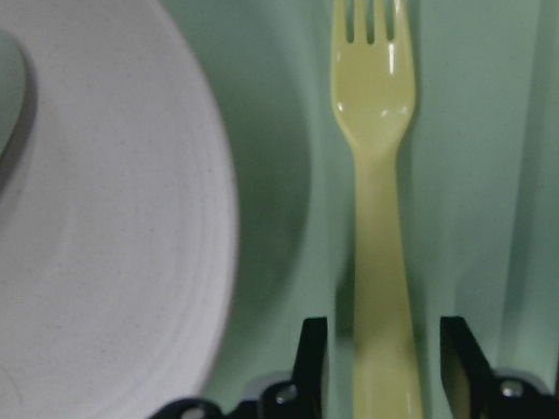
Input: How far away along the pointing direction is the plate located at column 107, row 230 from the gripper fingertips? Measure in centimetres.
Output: 0.8 centimetres
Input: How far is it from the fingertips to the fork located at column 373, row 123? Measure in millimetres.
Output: 72 millimetres
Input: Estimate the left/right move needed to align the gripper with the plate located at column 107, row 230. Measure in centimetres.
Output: Left: 9.1 centimetres
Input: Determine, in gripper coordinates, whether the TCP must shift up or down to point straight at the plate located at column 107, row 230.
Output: Up
